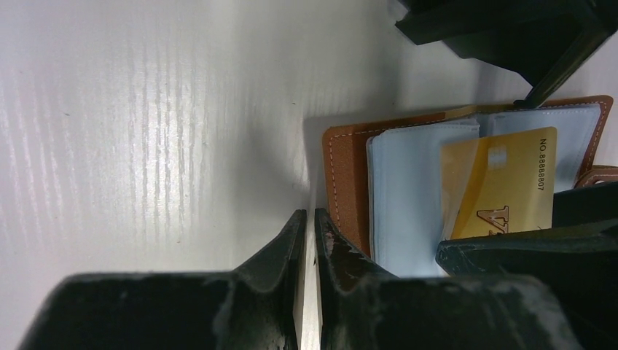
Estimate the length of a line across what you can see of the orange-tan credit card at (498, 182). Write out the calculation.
True span ≈ 5.3 cm
Edge pixels: (442, 189), (554, 177)
Apparent span = sqrt((554 - 442)^2 + (189 - 177)^2) = 113 px
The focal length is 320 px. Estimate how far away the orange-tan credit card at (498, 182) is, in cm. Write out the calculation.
Distance = focal length * true span / apparent span = 320 * 5.3 / 113 = 15.0 cm
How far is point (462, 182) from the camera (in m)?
0.143
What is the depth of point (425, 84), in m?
0.143
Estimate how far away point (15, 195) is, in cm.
12.0
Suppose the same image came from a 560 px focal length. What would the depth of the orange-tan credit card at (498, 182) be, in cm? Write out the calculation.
Distance = focal length * true span / apparent span = 560 * 5.3 / 113 = 26.3 cm
